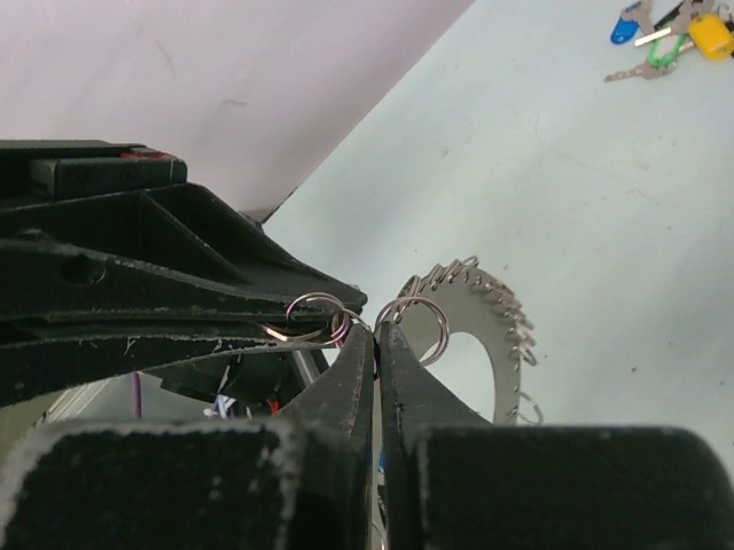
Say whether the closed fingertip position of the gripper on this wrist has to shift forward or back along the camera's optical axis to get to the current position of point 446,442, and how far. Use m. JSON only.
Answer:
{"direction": "back", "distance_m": 0.115}

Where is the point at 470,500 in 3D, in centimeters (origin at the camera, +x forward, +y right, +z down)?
(3.1, 0.7, 1.4)

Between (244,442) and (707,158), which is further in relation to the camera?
(707,158)

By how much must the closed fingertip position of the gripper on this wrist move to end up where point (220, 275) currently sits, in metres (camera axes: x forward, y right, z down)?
(0.004, -0.049, -0.018)

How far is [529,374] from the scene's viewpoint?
0.375 m

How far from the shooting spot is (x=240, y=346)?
147 millimetres

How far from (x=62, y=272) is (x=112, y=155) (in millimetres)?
60

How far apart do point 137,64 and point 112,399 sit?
18.66 inches

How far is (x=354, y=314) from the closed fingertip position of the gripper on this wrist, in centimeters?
1.1

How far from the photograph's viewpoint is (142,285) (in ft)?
0.431

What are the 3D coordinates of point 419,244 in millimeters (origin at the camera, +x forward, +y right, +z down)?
(505, 54, -31)

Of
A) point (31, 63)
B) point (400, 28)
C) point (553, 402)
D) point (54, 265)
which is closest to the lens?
point (54, 265)

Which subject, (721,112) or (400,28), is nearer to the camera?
(721,112)

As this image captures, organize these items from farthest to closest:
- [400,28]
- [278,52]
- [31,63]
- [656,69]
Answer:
[400,28] > [278,52] > [31,63] > [656,69]

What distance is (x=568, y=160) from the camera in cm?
43.8

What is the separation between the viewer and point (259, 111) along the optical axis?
678 mm

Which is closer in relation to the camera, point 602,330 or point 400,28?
point 602,330

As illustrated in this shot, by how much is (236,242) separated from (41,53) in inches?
21.18

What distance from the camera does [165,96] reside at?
0.623 m

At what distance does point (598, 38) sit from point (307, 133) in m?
0.400

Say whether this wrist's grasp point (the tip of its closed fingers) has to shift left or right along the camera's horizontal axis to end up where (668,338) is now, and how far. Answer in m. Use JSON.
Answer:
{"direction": "right", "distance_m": 0.200}

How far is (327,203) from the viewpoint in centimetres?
63.5

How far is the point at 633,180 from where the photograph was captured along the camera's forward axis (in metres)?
0.391

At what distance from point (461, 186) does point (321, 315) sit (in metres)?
0.384

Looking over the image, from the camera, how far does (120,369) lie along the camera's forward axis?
139 millimetres

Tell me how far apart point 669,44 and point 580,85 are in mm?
77

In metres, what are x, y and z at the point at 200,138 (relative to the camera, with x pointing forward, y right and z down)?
(0.668, -0.224, -0.184)
